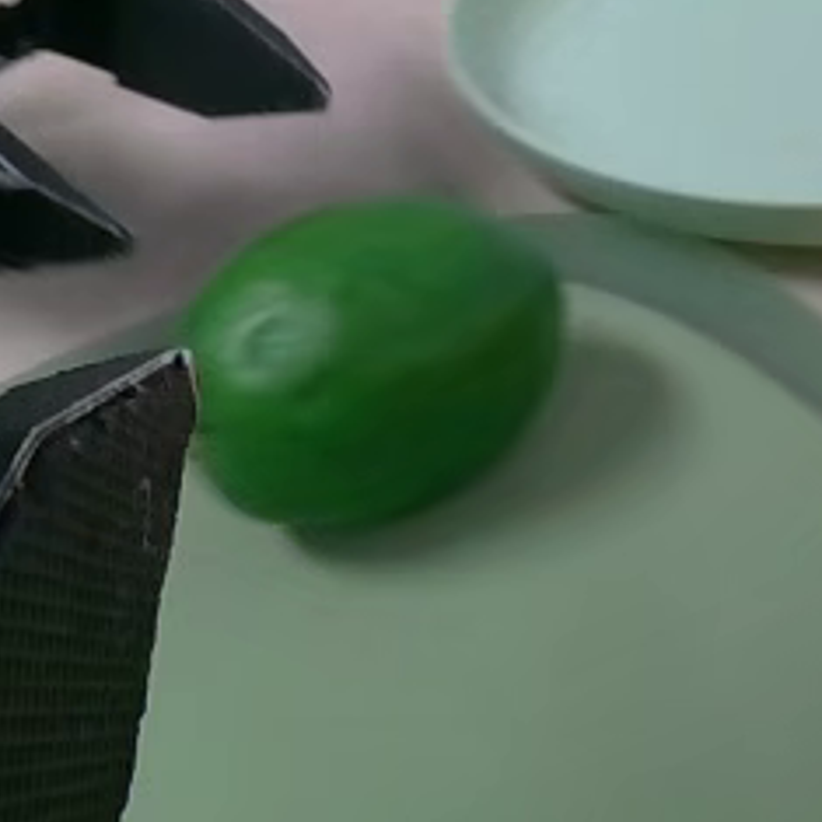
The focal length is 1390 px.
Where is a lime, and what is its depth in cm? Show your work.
Pixel: (376, 362)
Endpoints: (360, 205), (399, 518)
Span in pixels = sqrt((399 - 360)**2 + (518 - 205)**2) = 315 px
True span ~ 5.5 cm
Depth = focal length * true span / span in pixels = 1390 * 5.5 / 315 = 24.3 cm
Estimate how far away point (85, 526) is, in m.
0.079
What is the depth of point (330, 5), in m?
0.446
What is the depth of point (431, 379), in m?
0.230
